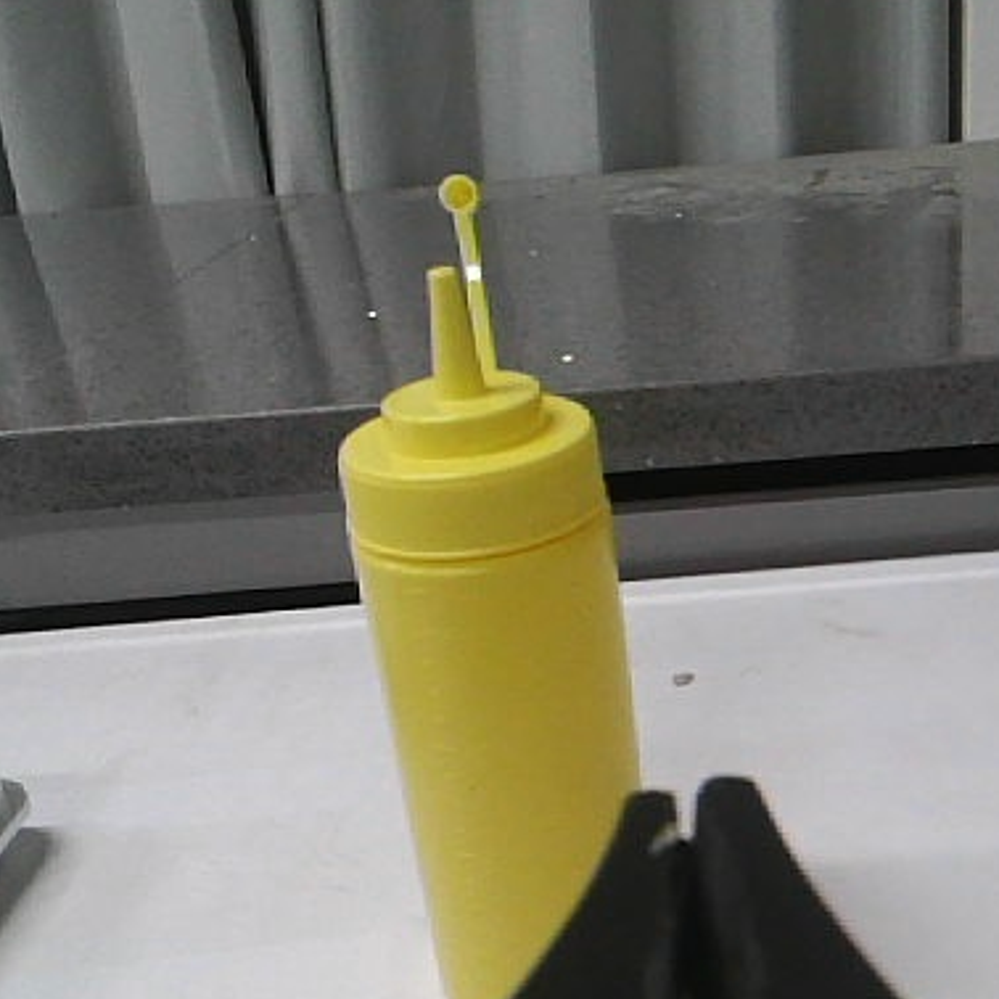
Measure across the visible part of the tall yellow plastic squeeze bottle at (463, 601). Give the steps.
True size ≈ 5.9 cm
Edge pixels: (371, 619), (615, 573)
Size in the image = √((615 − 371)² + (619 − 573)²) = 248 px
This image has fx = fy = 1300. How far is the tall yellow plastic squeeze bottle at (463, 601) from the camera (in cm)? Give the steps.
Depth = focal length × true size ÷ size in the image = 1300 × 5.9 ÷ 248 = 30.9 cm
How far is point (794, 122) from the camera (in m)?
1.12
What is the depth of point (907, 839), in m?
0.41
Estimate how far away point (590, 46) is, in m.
1.08
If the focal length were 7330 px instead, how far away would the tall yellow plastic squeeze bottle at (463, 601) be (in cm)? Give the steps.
Depth = focal length × true size ÷ size in the image = 7330 × 5.9 ÷ 248 = 174.4 cm
